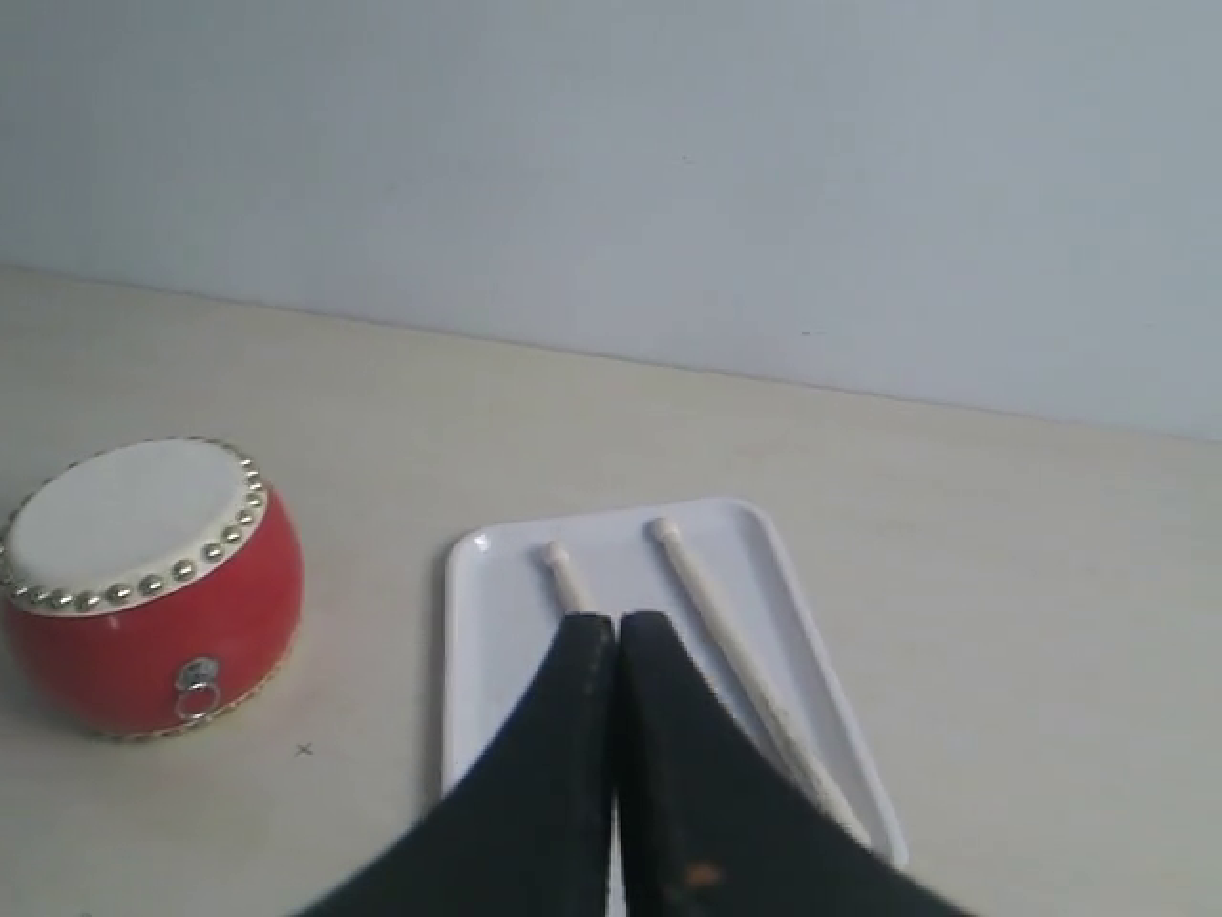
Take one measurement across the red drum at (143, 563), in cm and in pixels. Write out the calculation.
Actual span ≈ 14.4 cm
Edges: (107, 454), (197, 724)
Apparent span = sqrt((197 - 107)^2 + (724 - 454)^2) = 285 px
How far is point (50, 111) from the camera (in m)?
0.76
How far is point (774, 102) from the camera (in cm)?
57.3
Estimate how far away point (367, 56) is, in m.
0.64
